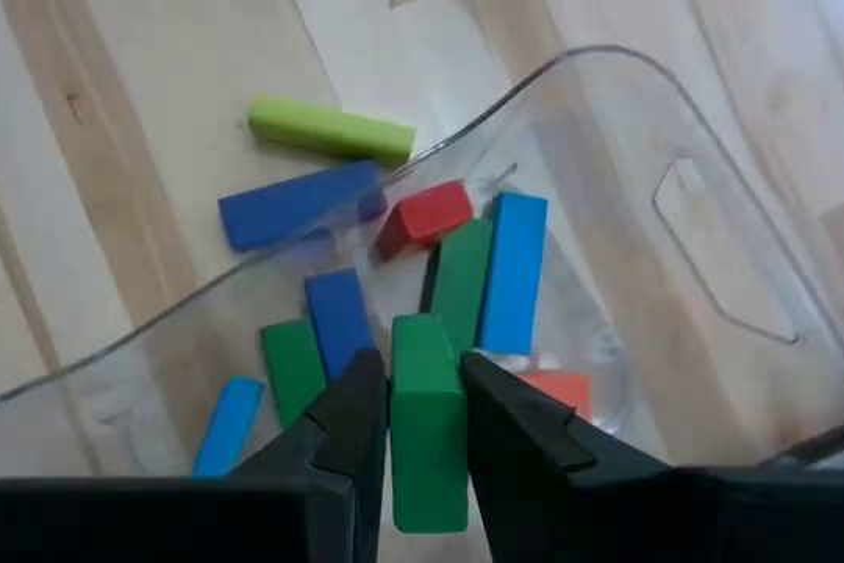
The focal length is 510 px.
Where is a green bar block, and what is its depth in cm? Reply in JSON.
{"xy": [293, 358], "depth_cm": 23.0}
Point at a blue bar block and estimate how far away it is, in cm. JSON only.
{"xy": [518, 210], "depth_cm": 24.2}
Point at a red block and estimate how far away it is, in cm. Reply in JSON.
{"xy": [432, 213], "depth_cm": 17.9}
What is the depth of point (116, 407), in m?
0.239
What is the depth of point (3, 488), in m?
0.035
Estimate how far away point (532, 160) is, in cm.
26.4
